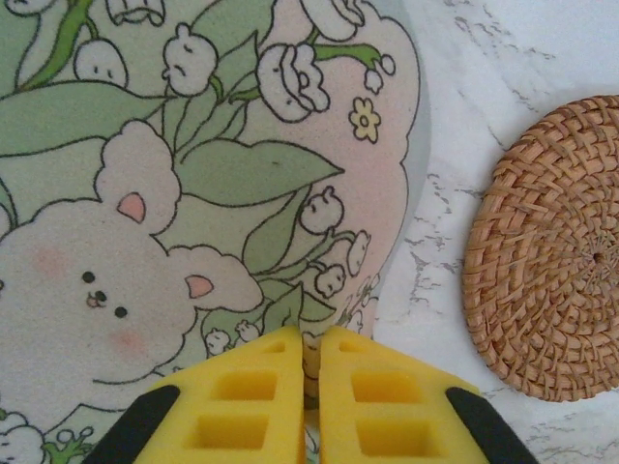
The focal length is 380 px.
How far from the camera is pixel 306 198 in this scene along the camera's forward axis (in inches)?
3.74

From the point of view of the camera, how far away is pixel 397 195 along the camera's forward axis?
10.4 cm

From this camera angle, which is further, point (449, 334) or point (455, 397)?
point (449, 334)

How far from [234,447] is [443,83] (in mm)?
103

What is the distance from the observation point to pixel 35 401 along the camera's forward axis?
9.3cm

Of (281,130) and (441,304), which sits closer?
(281,130)

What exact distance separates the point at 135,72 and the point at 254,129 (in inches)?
1.15

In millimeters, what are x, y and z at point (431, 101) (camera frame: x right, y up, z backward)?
(35, 36, -106)

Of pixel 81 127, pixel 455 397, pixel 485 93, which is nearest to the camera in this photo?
pixel 455 397

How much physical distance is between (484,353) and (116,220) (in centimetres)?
11.8

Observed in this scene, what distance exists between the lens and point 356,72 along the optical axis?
94 millimetres

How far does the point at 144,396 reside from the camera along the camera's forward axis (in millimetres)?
63

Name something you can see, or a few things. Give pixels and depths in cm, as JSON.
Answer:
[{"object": "woven coaster", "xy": [556, 246], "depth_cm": 12.2}, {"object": "green coaster", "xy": [193, 174], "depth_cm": 9.2}]

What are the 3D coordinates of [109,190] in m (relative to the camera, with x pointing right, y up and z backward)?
(-0.047, 0.009, -0.089)

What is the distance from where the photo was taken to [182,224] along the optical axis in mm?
94

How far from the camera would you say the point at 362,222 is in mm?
100

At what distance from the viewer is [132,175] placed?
0.090 meters

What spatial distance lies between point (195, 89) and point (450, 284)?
9.2 cm
